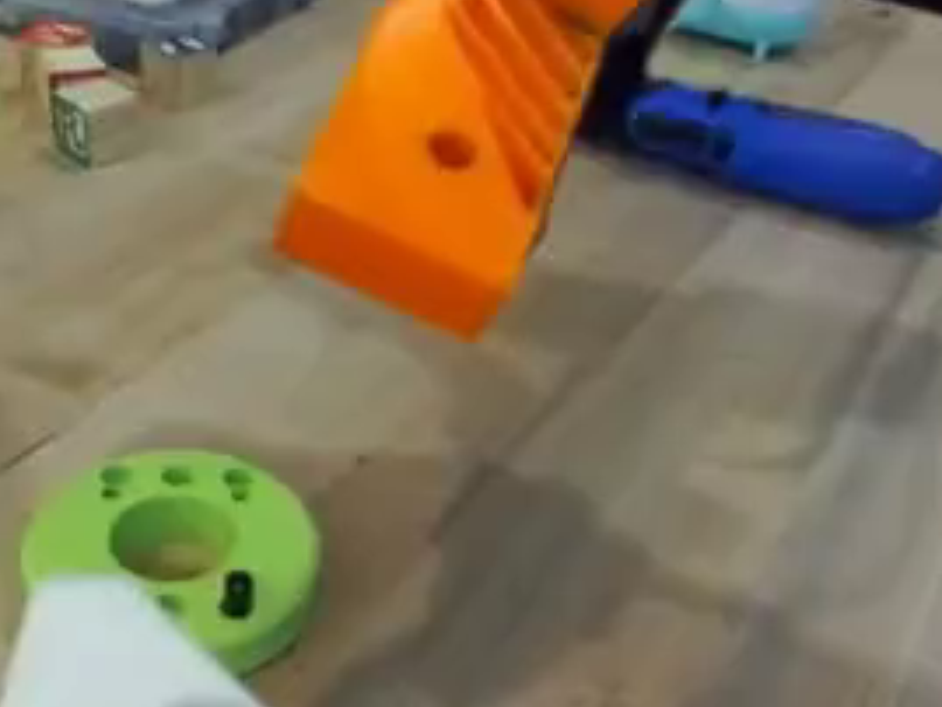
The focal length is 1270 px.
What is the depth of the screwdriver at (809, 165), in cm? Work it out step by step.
Real size ≈ 4.2 cm
Opposite edges: (800, 205), (822, 117)
Apparent size = √((822 - 800)² + (205 - 117)²) = 91 px
Distance = focal length · real size / apparent size = 1270 · 4.2 / 91 = 58.6 cm
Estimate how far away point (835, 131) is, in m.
0.609
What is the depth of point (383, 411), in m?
0.472
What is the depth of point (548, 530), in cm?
42.8
